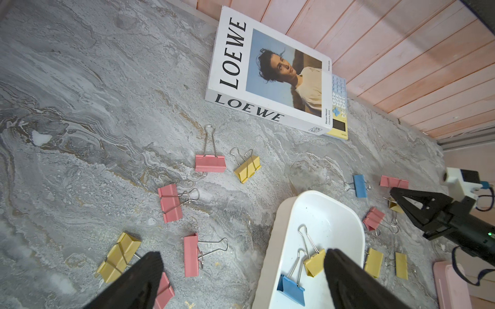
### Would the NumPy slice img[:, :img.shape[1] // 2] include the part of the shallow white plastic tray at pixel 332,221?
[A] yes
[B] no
[B] no

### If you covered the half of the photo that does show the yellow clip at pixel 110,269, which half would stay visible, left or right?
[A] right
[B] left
[A] right

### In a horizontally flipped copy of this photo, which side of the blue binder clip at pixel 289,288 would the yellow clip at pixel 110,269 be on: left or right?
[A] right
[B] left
[A] right

